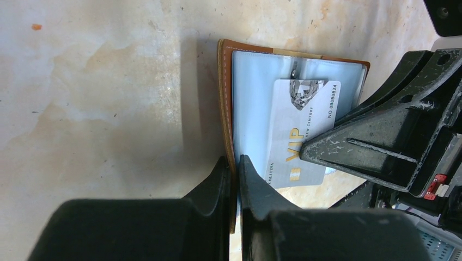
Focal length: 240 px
Operator: Scanning the camera image from right to left, does the white credit card located at (305, 98) show up earlier than the gripper?
(A) no
(B) yes
Robot: (B)
Operator: Where would the white credit card located at (305, 98) land, top or bottom, once the image is given a quarter-turn clockwise?
(A) top
(B) bottom
Robot: (B)
